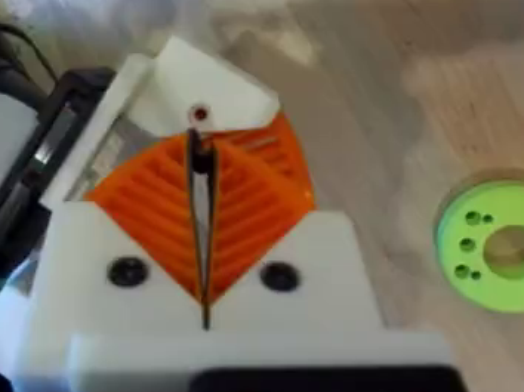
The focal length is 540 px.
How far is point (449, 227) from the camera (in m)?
0.359
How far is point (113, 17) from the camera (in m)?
0.399
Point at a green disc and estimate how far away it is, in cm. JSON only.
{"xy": [523, 284], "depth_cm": 35.5}
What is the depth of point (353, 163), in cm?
38.2
